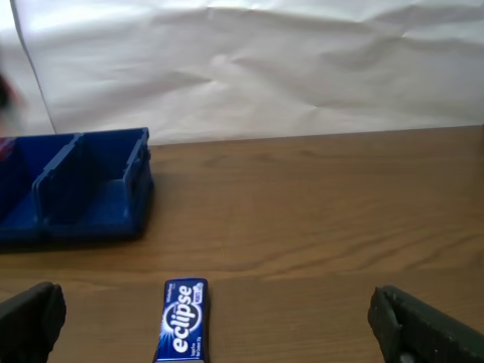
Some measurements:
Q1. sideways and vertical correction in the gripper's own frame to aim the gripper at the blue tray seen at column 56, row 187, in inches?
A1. left 7.5 / down 4.2

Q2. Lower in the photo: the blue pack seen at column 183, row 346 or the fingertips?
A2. the blue pack seen at column 183, row 346

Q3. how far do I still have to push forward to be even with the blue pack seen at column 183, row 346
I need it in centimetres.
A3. 8.2

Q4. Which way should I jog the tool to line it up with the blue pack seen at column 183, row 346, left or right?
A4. left

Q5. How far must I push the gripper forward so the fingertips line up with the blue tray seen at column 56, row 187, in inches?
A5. 9.9

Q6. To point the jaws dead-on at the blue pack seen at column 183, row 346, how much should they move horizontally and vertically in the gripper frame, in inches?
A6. left 1.1 / down 5.7

